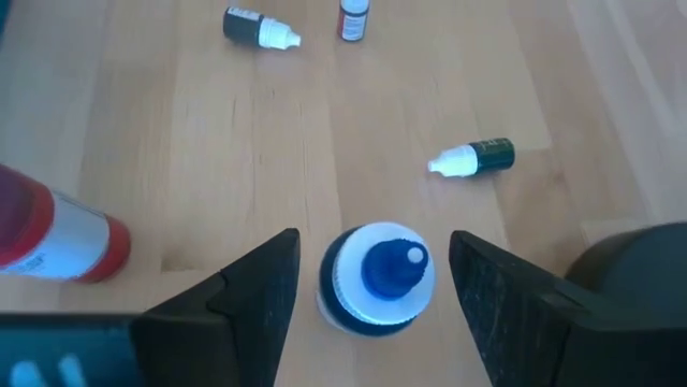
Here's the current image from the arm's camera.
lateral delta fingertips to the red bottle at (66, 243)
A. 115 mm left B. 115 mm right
A. 115 mm left
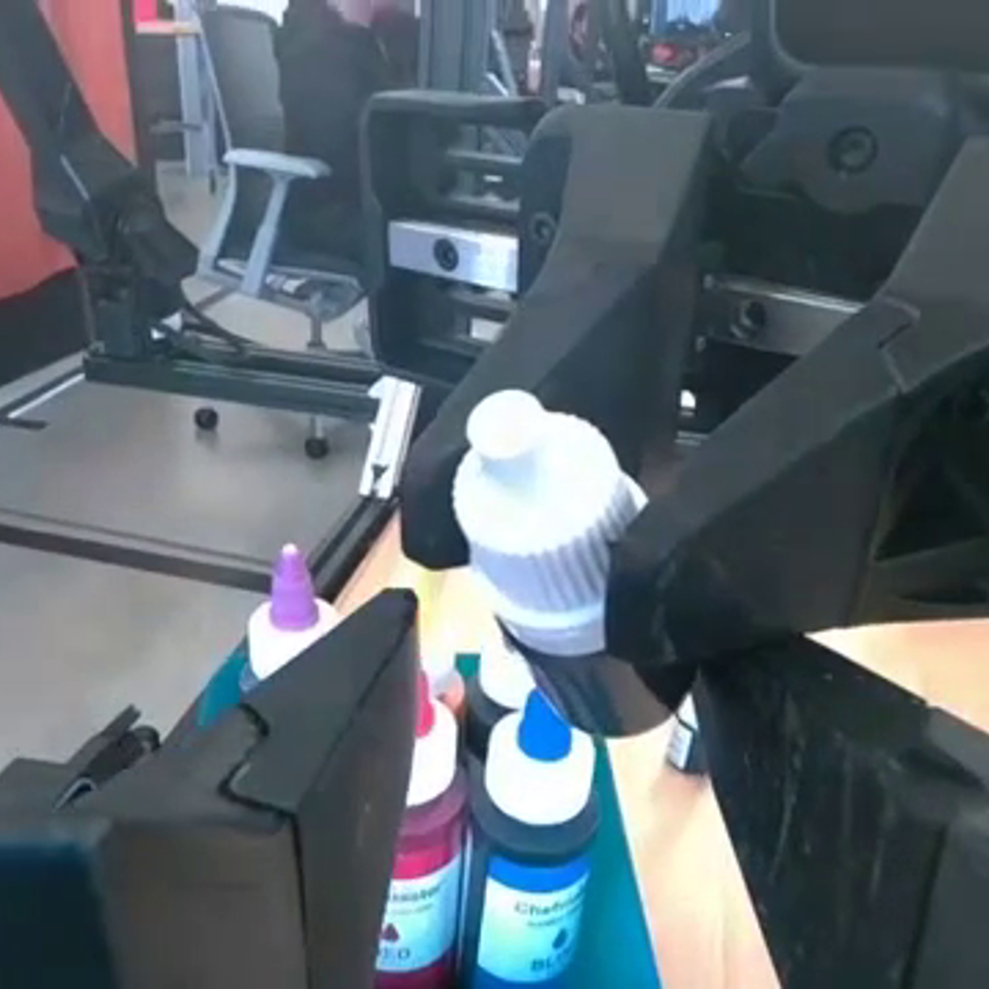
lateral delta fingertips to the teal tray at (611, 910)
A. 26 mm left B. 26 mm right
B. 26 mm right
